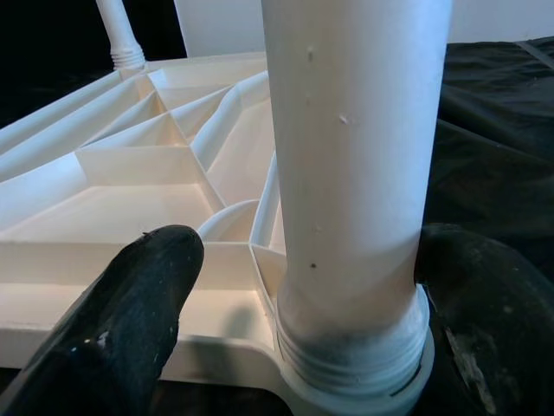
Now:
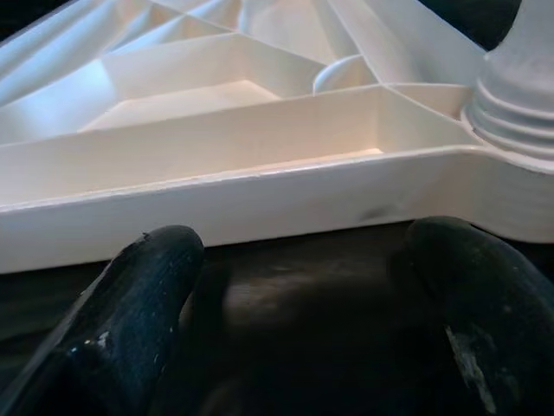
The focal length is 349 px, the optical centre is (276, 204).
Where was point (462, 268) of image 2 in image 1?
on the gripper
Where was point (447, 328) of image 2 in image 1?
on the gripper
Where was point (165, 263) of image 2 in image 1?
on the gripper
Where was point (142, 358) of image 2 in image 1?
on the gripper
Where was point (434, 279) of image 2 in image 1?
on the gripper
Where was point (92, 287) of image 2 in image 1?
on the gripper
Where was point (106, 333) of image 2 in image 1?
on the gripper
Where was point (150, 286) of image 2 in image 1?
on the gripper
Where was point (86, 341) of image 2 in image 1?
on the gripper
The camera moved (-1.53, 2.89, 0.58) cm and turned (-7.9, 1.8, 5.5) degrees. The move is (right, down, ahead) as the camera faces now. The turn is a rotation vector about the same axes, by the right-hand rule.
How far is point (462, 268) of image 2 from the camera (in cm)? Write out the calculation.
Same point in image 1: it moves with the camera, so can't triangulate
Estimated depth ≈ 7.6 cm
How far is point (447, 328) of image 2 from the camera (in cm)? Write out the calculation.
Same point in image 1: it moves with the camera, so can't triangulate
Estimated depth ≈ 7.9 cm
